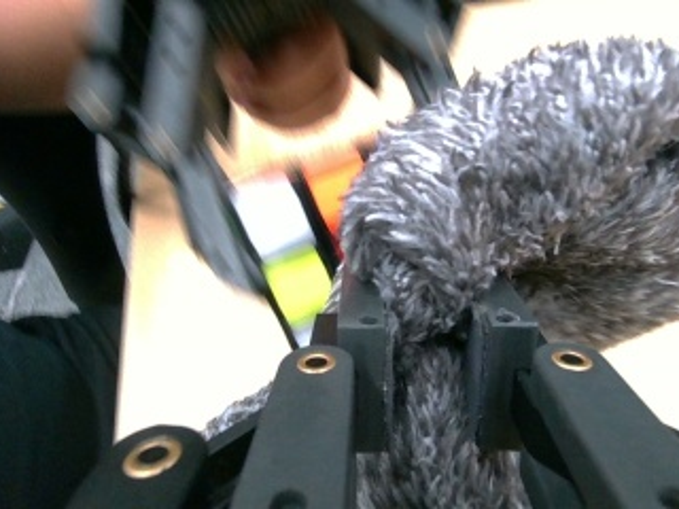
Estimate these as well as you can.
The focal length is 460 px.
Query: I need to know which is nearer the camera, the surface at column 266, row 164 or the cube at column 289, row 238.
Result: The cube at column 289, row 238 sits closer.
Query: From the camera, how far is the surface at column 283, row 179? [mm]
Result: About 116 mm from the camera.
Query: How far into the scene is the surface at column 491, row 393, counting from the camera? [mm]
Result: That's 73 mm.
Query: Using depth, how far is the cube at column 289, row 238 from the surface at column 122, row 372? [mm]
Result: They're about 158 mm apart.
